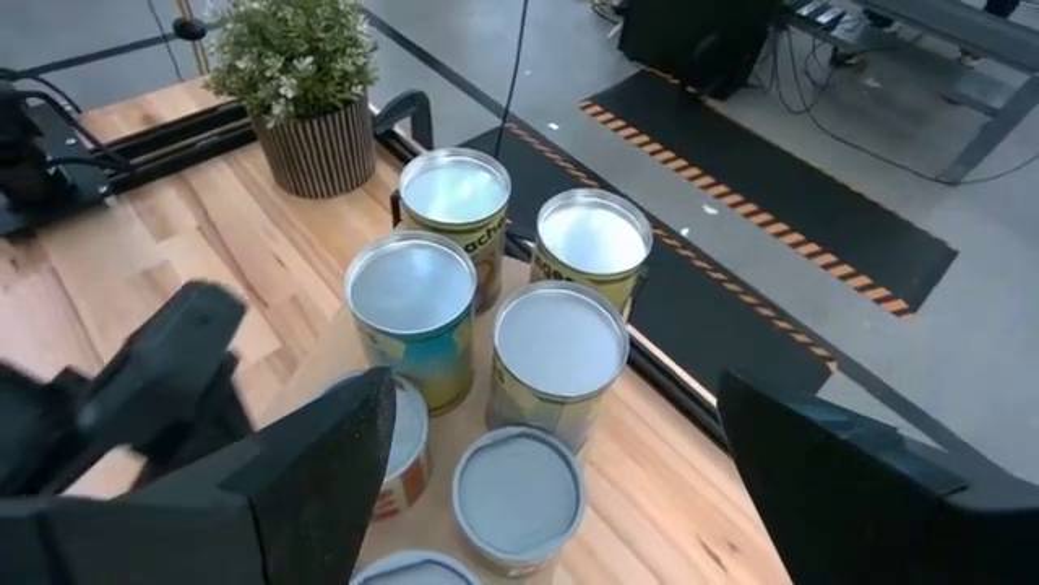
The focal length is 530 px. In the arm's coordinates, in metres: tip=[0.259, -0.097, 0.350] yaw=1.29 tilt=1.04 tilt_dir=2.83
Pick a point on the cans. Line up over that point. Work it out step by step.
Cans: pixel (560, 350)
Where the gripper would land: (519, 564)
Error right in the image: about 0.018 m
Error up in the image: about 0.089 m
Image right, in the arm's axes = (cos(yaw), sin(yaw)) = (cos(1.29), sin(1.29)) = (0.277, 0.961)
Image up, in the arm's axes = (-sin(yaw), cos(yaw)) = (-0.961, 0.277)
Move = error right * image right + error up * image up = 0.018 * (0.277, 0.961) + 0.089 * (-0.961, 0.277) = (-0.081, 0.042) m
New position = tip + move = (0.259, -0.097) + (-0.081, 0.042) = (0.178, -0.055) m
Distance to move = sqrt((-0.081)^2 + 0.042^2) = 0.091 m
Lined up already (within 0.02 m)? 0.091 >= 0.02, so no
